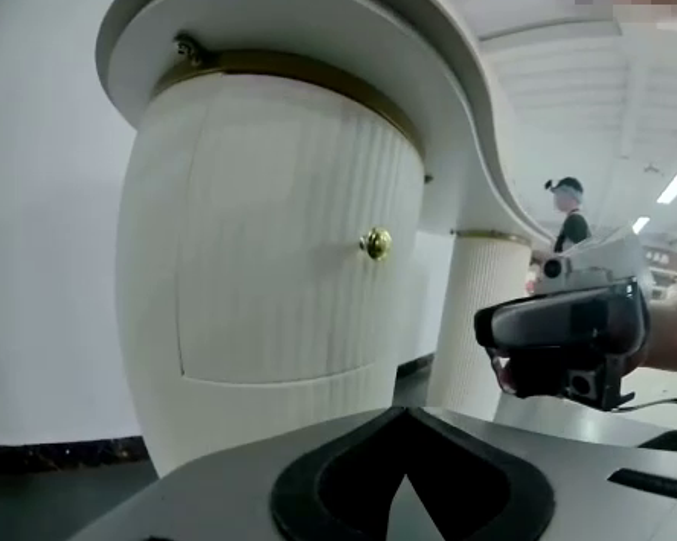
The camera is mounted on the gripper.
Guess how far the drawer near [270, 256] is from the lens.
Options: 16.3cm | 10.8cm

16.3cm

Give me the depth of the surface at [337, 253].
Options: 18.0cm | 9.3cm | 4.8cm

18.0cm

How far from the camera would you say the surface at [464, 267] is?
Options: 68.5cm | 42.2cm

68.5cm

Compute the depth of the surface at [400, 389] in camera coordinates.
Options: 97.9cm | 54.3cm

97.9cm

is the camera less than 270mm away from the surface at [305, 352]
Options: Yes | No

Yes

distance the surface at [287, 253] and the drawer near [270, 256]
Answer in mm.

12mm.

